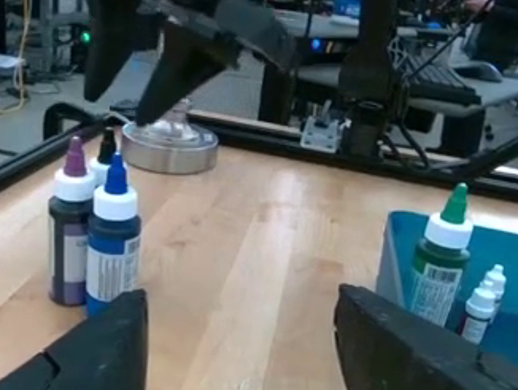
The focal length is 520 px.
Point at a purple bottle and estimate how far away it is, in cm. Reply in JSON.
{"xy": [70, 206], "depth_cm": 33.8}
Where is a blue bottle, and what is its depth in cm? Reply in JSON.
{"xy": [113, 228], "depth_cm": 32.2}
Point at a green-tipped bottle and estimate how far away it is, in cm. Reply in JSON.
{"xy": [442, 250], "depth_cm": 32.6}
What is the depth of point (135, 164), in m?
0.624
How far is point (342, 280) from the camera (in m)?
0.438
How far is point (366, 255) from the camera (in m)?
0.485
